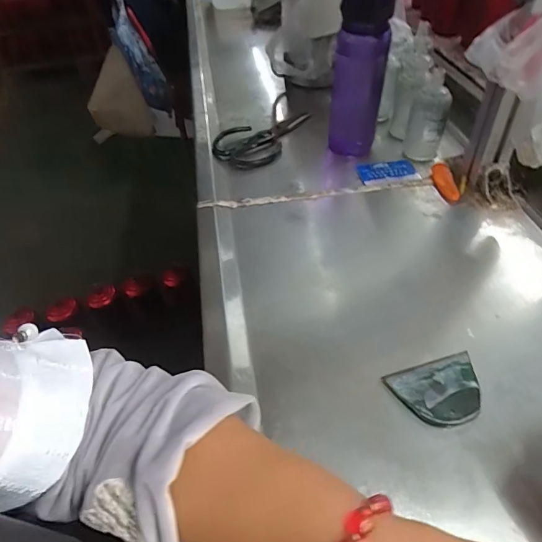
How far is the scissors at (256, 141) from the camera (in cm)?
68.8
